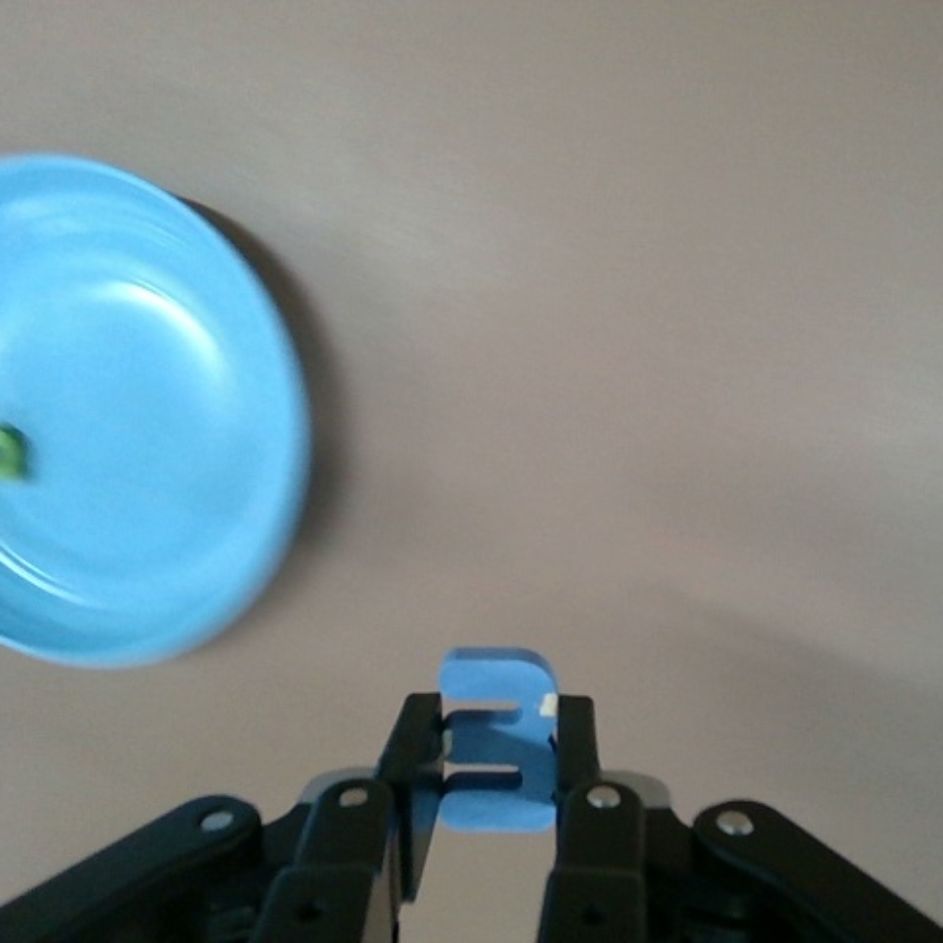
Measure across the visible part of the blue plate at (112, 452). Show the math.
Actual size: about 19.7 cm
Edges: (109, 167), (109, 665)
Apparent size = 665 - 167 = 498 px
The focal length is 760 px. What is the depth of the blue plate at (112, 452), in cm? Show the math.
Depth = focal length * actual size / apparent size = 760 * 19.7 / 498 = 30.1 cm
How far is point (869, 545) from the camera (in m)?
0.292
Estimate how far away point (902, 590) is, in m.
0.293
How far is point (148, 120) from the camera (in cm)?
30.2
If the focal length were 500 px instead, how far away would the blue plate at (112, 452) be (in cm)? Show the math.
Depth = focal length * actual size / apparent size = 500 * 19.7 / 498 = 19.8 cm
